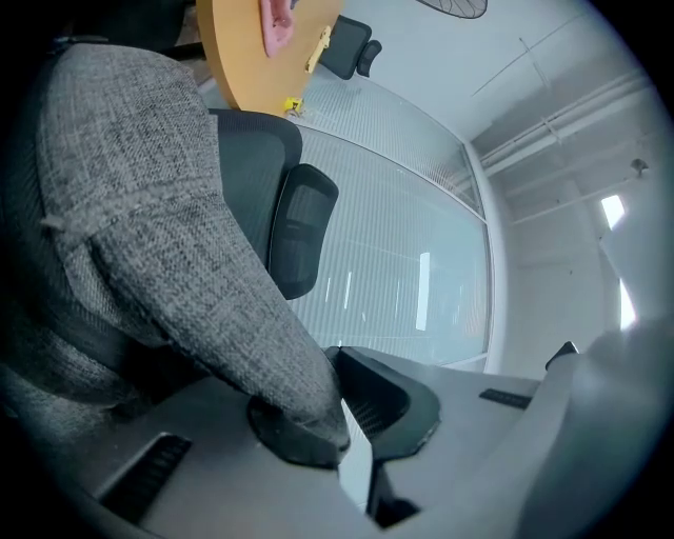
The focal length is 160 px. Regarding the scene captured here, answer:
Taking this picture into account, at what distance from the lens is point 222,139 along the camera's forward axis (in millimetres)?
211

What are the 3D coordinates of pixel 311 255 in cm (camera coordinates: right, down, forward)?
(-8.0, -3.7, 46.3)

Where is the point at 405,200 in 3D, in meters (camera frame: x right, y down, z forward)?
(0.353, -0.352, 0.756)

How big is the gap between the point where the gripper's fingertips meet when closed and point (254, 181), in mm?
355

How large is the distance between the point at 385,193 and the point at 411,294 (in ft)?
1.647

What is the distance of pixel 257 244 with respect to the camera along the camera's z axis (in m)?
0.365

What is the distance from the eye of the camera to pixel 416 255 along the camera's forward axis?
0.736 meters

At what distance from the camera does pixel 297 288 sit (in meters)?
0.450

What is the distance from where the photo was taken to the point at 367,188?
0.685 metres

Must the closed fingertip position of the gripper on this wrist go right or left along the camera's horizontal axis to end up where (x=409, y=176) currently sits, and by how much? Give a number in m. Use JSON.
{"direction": "right", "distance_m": 0.396}

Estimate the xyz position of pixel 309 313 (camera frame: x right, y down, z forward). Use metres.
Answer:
(-0.103, 0.161, 0.547)

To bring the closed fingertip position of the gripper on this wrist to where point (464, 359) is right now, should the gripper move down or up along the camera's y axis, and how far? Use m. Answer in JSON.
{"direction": "down", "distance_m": 0.550}

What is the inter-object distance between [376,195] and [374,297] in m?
0.469

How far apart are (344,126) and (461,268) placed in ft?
3.548

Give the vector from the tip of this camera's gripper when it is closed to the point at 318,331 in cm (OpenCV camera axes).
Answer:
(-7.9, 17.6, 44.1)

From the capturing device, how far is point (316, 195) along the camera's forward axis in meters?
0.378

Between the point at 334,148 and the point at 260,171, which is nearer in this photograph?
the point at 260,171

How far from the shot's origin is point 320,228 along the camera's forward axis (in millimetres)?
456

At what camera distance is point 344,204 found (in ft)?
2.101

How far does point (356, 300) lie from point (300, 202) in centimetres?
40.9

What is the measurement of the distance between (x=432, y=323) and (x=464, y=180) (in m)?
1.243

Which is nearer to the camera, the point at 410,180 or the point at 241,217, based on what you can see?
the point at 241,217

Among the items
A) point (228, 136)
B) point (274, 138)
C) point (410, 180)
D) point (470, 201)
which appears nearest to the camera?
point (228, 136)

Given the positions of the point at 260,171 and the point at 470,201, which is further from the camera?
the point at 470,201

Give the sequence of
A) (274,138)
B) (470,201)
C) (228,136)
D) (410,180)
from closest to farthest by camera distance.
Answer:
(228,136)
(274,138)
(410,180)
(470,201)

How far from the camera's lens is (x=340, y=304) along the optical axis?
1.928 feet

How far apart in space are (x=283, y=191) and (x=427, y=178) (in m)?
0.920
